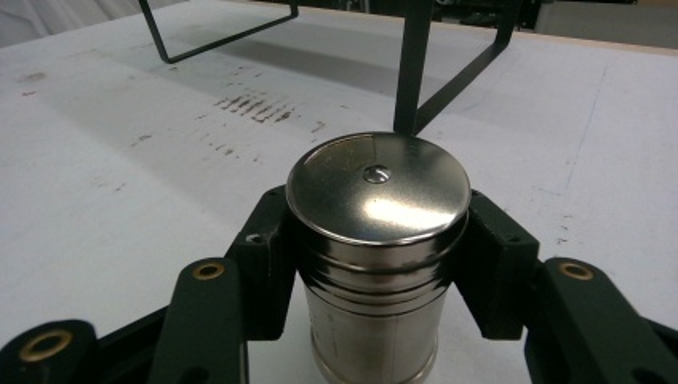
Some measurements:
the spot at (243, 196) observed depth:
19.8cm.
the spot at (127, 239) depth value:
17.8cm.
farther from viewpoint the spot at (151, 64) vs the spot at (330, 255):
The spot at (151, 64).
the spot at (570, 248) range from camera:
15.4cm.
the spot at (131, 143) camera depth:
25.2cm.
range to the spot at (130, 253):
17.1cm.
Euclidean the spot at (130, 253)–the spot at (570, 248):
20.7cm.
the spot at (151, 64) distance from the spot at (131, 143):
17.4cm.
